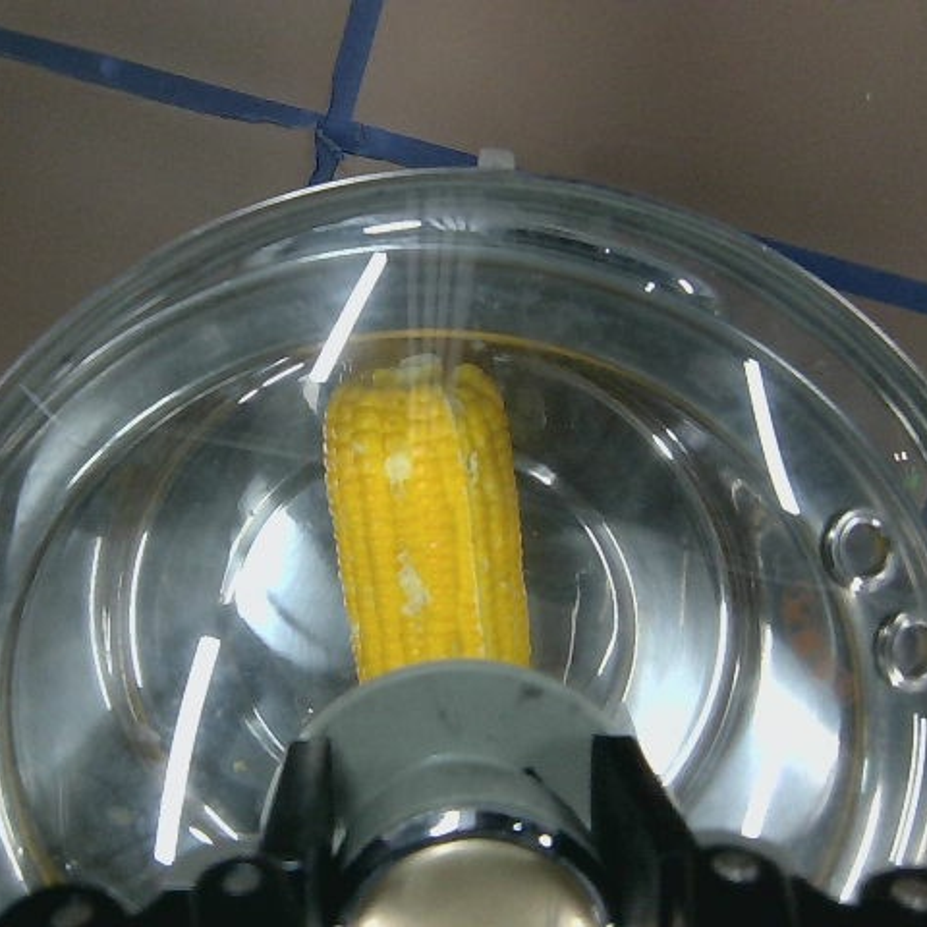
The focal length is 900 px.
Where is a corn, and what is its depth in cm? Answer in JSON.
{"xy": [421, 493], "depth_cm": 22.8}
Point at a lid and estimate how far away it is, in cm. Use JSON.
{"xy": [112, 632], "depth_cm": 25.0}
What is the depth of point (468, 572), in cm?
23.4
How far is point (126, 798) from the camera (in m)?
0.240
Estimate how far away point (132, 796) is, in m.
0.243
